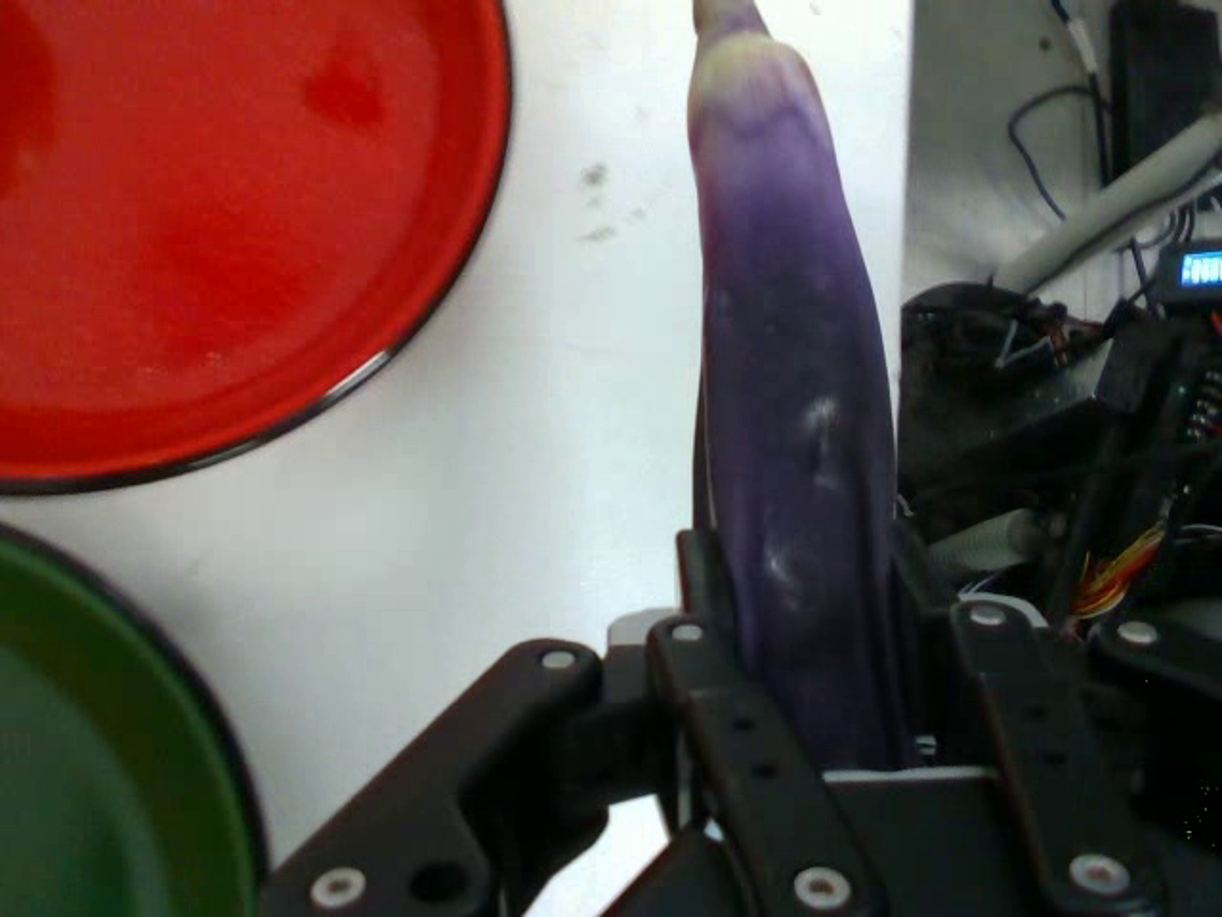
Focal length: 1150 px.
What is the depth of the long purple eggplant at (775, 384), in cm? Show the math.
Real size ≈ 2.9 cm
Edges: (701, 389), (886, 378)
Size in pixels = √((886 − 701)² + (389 − 378)²) = 185 px
Distance = focal length × real size ÷ size in pixels = 1150 × 2.9 ÷ 185 = 18.0 cm
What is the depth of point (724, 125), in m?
0.194
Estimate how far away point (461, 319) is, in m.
0.355
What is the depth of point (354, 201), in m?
0.352
